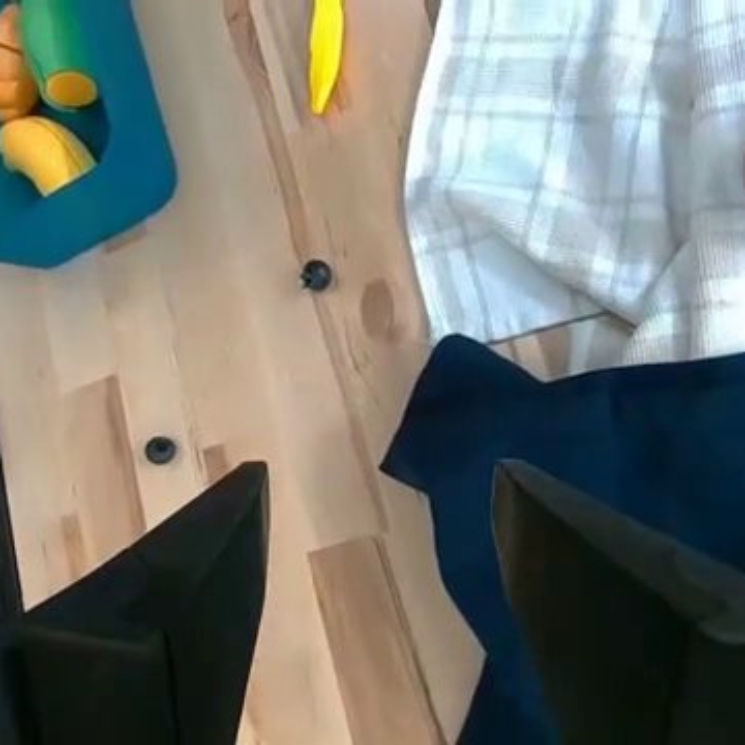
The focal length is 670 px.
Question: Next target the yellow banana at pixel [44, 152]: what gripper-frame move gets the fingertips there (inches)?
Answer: left by 6.6; up by 1.6; forward by 11.6

